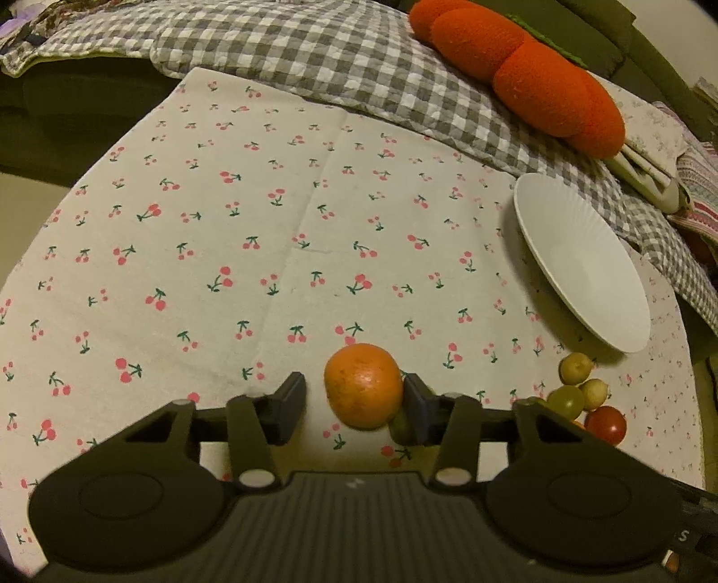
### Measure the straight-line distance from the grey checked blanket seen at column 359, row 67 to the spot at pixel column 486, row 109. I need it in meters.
0.156 meters or so.

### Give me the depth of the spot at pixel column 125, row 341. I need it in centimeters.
Approximately 15.2 centimeters.

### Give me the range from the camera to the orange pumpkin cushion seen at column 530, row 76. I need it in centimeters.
It's about 27.0 centimeters away.

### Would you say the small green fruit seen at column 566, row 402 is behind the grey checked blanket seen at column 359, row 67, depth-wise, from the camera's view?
nope

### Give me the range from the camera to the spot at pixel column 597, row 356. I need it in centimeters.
I'd say 25.2 centimeters.

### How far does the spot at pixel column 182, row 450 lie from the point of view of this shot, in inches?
Its depth is about 2.6 inches.

